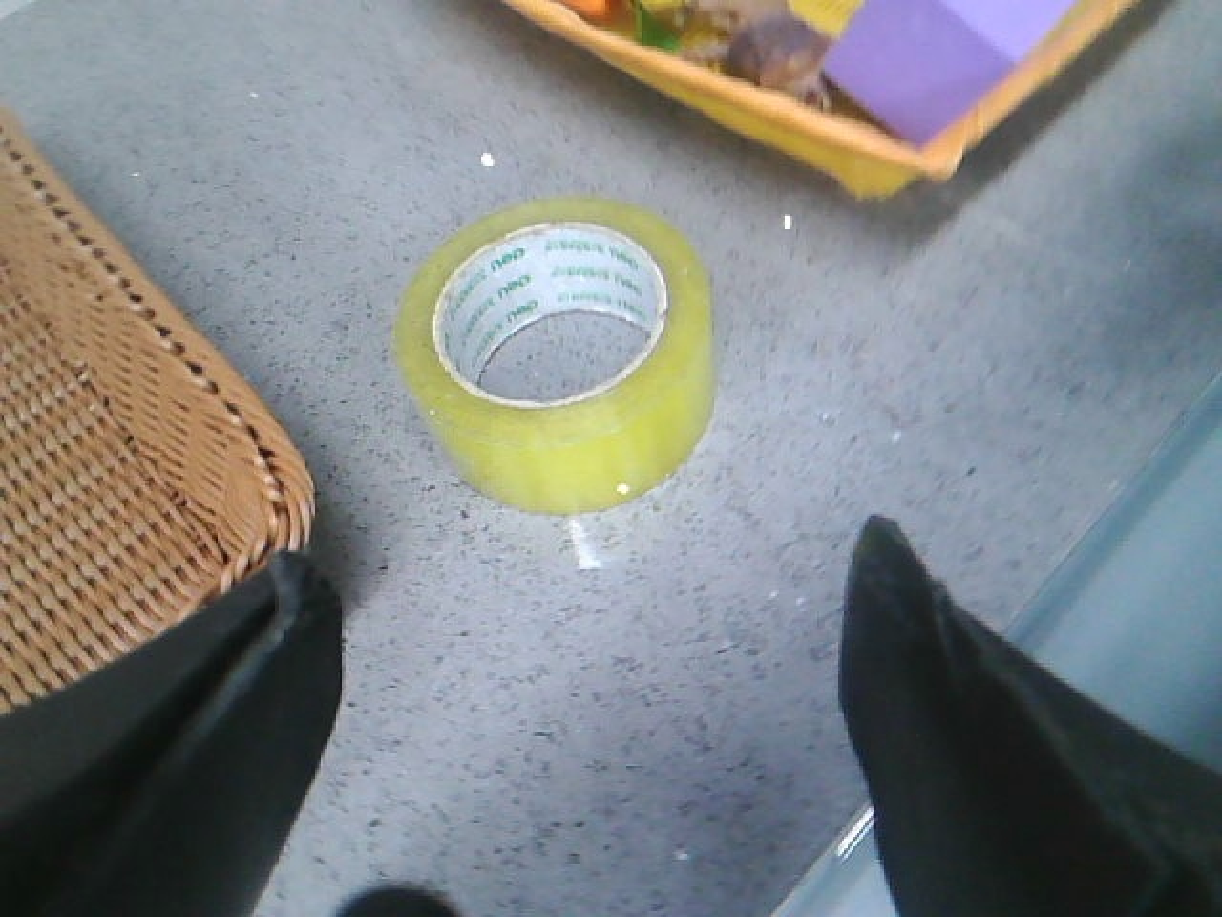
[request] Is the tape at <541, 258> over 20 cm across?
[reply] Nope
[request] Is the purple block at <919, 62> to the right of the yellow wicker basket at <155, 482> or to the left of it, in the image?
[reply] Right
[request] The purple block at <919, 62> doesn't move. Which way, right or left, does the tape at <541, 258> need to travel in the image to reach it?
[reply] Right
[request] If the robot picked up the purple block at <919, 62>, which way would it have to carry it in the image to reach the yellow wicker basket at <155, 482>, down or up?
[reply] Down
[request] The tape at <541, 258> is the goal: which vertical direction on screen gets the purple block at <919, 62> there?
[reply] Down
